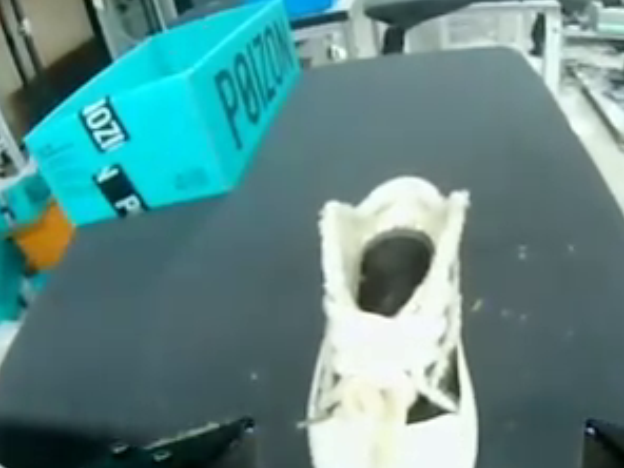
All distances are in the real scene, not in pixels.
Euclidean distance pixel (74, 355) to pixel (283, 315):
0.23 m.
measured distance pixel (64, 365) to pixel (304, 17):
1.35 m.
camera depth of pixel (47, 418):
0.34 m.
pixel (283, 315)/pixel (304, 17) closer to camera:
Pixel (283, 315).
